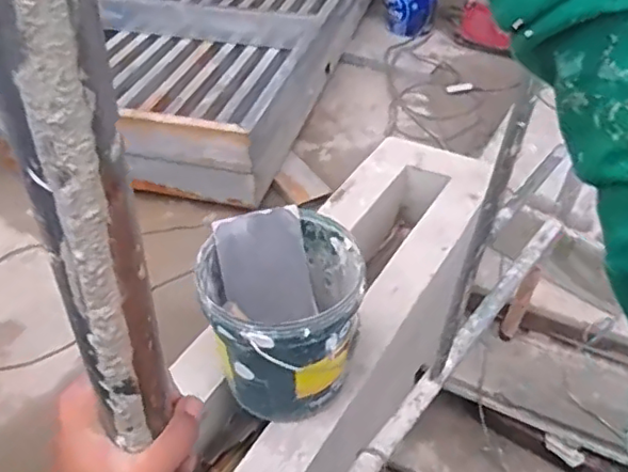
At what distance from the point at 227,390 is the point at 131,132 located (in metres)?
0.978

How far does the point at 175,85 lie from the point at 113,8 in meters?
0.496

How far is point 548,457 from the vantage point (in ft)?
5.440

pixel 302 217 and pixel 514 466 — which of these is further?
pixel 514 466

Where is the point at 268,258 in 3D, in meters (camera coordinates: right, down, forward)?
(-0.089, 0.044, 1.211)

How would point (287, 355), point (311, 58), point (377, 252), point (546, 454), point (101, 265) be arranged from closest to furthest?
point (101, 265)
point (287, 355)
point (546, 454)
point (377, 252)
point (311, 58)

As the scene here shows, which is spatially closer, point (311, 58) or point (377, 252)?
point (377, 252)

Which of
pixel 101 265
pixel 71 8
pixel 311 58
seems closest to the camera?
pixel 71 8

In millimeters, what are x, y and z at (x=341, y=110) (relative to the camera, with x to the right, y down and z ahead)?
(119, -537, 2687)

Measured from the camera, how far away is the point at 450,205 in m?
1.756

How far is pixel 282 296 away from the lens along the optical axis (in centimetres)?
122.9

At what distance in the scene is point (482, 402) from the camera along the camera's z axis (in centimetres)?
178.8

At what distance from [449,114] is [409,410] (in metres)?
1.844

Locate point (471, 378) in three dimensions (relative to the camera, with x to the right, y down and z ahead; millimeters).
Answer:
(440, 397, 1747)

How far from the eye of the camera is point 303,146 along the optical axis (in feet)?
8.078

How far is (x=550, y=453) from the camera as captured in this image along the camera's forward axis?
5.437 feet

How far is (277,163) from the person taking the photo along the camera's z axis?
2.230 meters

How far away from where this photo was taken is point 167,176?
208.2cm

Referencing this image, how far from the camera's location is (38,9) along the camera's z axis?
19.5 centimetres

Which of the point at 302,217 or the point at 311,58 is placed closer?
the point at 302,217

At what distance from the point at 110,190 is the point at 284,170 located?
2056 millimetres

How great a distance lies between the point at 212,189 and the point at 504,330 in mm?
1031

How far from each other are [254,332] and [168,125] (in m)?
1.104
